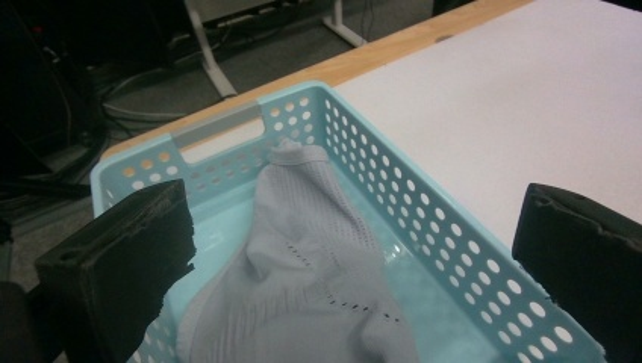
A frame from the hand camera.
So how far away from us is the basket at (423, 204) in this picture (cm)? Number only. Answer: 23.3
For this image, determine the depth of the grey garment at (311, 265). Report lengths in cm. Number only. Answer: 21.3
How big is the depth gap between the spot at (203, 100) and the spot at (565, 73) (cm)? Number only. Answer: 112.1
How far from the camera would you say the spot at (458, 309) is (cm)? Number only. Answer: 24.1
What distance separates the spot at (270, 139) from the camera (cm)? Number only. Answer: 32.1
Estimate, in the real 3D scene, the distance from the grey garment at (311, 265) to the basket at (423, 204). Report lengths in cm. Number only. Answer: 9.0
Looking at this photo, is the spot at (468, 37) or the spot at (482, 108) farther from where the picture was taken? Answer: spot at (468, 37)
